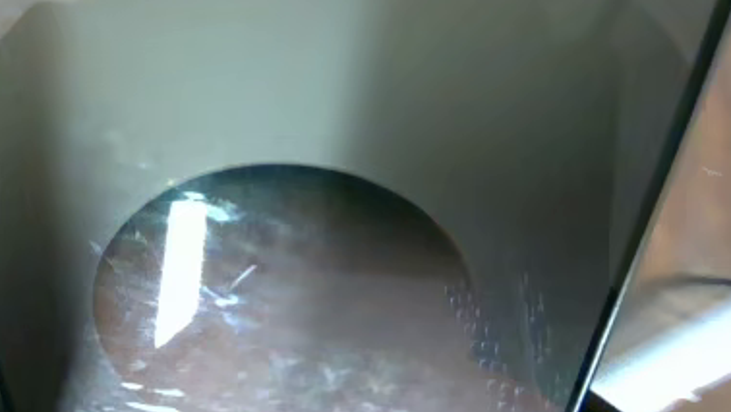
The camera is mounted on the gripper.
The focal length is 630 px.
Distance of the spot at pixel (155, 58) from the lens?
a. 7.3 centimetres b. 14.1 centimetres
a. 7.3 centimetres

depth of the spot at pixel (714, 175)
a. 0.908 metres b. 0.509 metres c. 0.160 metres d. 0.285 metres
d. 0.285 metres

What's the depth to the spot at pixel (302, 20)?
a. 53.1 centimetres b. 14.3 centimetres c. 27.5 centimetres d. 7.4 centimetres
d. 7.4 centimetres

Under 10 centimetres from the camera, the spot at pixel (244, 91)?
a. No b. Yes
b. Yes

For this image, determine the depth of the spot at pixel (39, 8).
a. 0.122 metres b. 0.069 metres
b. 0.069 metres

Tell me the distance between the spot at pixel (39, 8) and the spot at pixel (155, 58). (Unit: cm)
1.5 centimetres

